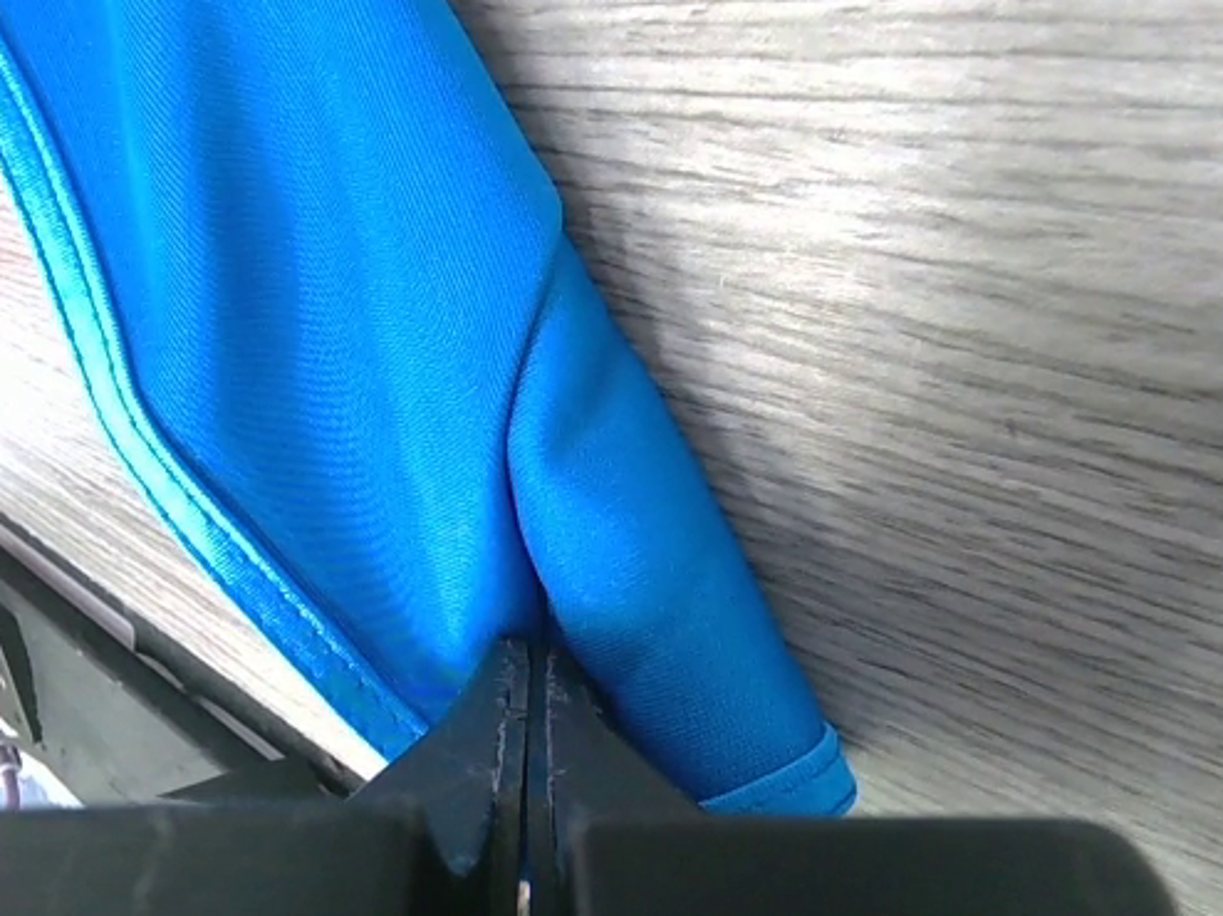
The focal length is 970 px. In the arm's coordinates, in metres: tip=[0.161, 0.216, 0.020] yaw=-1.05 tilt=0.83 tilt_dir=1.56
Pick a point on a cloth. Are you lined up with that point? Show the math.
Cloth: at (362, 372)
Spot straight below the gripper: (573, 648)
Gap right in the picture ≈ -0.021 m
Gap up in the picture ≈ 0.046 m
Picture right, in the arm's axes = (cos(yaw), sin(yaw)) = (cos(-1.05), sin(-1.05)) = (0.498, -0.867)
Picture up, in the arm's axes = (-sin(yaw), cos(yaw)) = (0.867, 0.498)
Move = gap right × picture right + gap up × picture up = -0.021 × (0.498, -0.867) + 0.046 × (0.867, 0.498) = (0.029, 0.041) m
Target = tip + move = (0.161, 0.216) + (0.029, 0.041) = (0.190, 0.257) m
Length of the move = √(0.029² + 0.041²) = 0.050 m
Lined up (within 0.02 m)? 0.050 ≥ 0.02, so no
